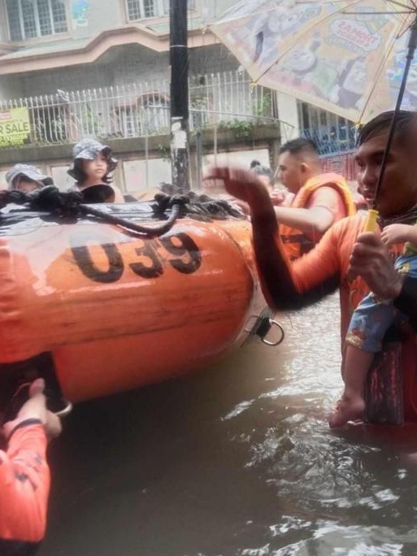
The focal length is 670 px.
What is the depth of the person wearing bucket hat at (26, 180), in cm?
483.6
